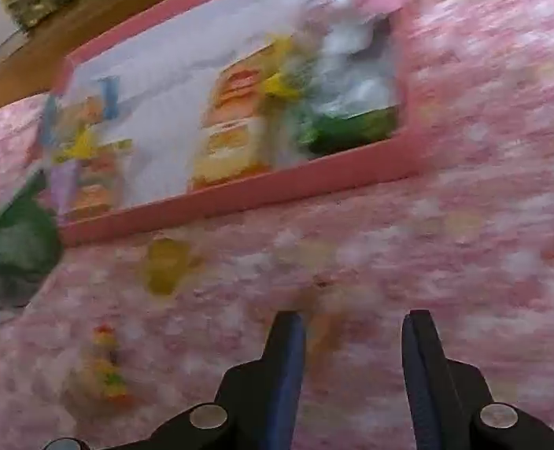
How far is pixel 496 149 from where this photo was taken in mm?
183

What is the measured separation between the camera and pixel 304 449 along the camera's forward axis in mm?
161

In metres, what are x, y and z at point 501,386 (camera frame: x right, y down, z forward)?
(0.070, 0.053, 0.137)

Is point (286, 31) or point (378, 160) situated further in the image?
point (286, 31)

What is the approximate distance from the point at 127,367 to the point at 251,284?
78 mm

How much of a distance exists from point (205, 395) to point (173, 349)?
31 millimetres

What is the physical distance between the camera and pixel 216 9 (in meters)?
0.326

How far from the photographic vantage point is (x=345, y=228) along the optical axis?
0.200 metres

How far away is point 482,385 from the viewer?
8.8 centimetres

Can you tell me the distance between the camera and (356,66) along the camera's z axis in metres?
0.201

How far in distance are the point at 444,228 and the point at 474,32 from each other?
117mm

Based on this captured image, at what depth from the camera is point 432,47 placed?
232mm

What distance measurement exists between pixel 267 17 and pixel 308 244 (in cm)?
17.6

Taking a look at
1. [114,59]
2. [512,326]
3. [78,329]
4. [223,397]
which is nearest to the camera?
[223,397]

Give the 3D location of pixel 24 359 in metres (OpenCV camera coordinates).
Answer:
(-0.161, 0.084, 0.266)

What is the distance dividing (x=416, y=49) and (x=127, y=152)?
0.179 meters

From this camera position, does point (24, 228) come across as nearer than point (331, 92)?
Yes

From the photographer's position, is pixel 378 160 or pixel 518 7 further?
pixel 518 7

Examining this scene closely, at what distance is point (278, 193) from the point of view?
216 mm

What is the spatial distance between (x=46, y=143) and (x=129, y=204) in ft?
0.406

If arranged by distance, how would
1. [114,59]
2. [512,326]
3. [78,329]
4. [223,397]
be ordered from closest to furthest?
[223,397] → [512,326] → [78,329] → [114,59]

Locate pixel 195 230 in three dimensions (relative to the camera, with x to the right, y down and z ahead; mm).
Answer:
(-41, 3, 243)

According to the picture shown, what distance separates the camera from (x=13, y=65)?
16.11 inches
